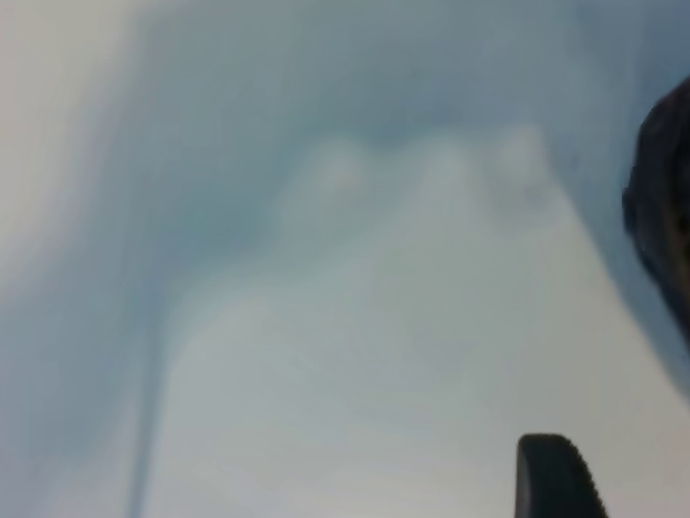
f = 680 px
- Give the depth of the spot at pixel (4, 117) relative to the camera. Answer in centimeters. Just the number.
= 37.1
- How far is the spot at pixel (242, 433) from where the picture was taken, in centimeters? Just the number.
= 34.8
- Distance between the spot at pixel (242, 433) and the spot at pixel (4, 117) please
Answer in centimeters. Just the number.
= 21.1
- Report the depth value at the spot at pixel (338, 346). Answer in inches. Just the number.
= 13.4
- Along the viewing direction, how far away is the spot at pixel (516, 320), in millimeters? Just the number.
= 332
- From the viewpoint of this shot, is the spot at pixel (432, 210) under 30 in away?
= yes
